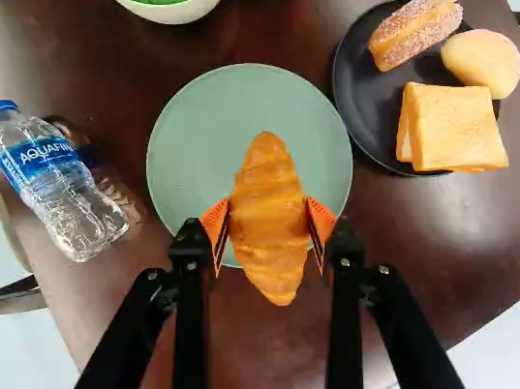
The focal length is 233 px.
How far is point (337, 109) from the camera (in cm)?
30.6
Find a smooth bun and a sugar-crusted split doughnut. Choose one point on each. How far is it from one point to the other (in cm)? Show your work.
Smooth bun: pixel (484, 60), depth ≈ 29.0 cm
Sugar-crusted split doughnut: pixel (416, 29), depth ≈ 27.6 cm
Difference across the image ≈ 10.2 cm
Depth difference = 29.0 − 27.6 = 1.4 cm
Distance = √(difference across the image² + depth difference²) = √(10.2² + 1.4²) = 10.3 cm
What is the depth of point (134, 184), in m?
0.291
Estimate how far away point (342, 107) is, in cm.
31.3
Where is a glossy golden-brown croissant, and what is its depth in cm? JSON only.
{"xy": [268, 219], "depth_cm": 16.6}
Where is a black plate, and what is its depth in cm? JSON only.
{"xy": [349, 111], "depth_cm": 31.6}
